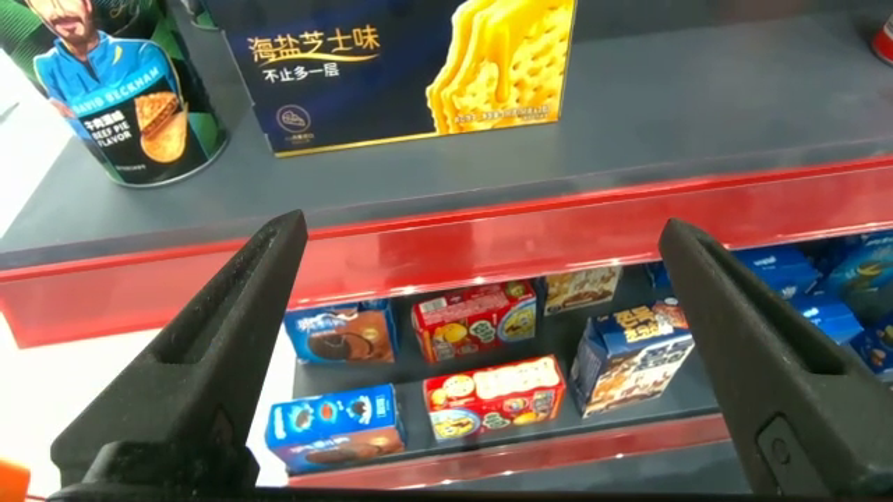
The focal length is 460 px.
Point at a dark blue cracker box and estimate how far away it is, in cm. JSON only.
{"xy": [336, 430], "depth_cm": 40.5}
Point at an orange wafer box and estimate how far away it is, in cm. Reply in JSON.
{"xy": [484, 399], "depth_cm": 41.8}
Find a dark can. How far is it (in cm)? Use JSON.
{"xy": [98, 49], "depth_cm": 16.8}
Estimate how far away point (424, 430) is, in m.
0.471
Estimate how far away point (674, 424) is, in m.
0.463
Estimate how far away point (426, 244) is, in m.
0.194
